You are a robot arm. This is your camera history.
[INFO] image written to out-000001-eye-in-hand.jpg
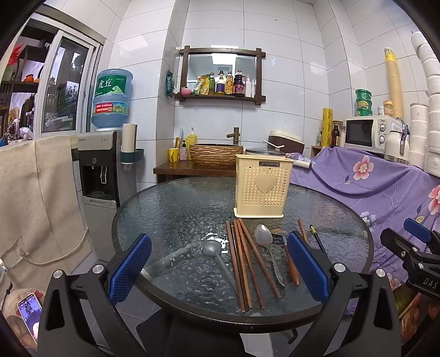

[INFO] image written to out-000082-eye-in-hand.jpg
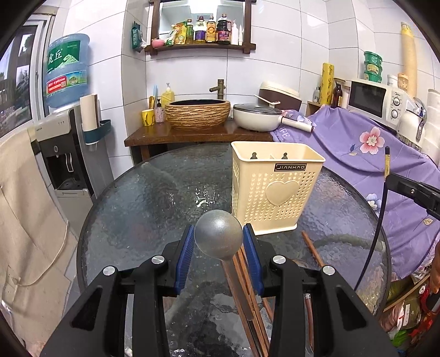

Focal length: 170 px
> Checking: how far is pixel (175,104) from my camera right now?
97.6 cm
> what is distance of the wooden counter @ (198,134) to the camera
81.1 cm
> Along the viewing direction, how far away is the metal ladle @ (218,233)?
11.2 cm
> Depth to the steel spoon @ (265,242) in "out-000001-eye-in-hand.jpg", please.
31.1 cm
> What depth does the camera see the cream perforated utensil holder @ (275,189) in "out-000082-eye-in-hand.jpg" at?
24.2 cm
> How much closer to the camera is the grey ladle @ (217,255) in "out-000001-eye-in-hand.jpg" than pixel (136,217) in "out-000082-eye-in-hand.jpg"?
4.5 cm
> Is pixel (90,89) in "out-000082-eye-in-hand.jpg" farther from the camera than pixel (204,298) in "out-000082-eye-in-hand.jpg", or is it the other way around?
pixel (90,89) in "out-000082-eye-in-hand.jpg"
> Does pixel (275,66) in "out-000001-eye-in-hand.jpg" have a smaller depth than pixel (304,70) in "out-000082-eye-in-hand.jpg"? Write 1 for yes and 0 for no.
0
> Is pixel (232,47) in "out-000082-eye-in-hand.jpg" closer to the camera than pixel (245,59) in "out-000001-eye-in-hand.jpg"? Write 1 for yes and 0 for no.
1
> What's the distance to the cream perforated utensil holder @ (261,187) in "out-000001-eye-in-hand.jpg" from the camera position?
40.3 cm
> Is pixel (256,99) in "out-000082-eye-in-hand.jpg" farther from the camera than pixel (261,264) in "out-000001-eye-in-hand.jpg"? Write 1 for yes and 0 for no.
1
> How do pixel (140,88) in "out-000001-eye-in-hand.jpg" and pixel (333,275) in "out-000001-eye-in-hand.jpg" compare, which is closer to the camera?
pixel (333,275) in "out-000001-eye-in-hand.jpg"
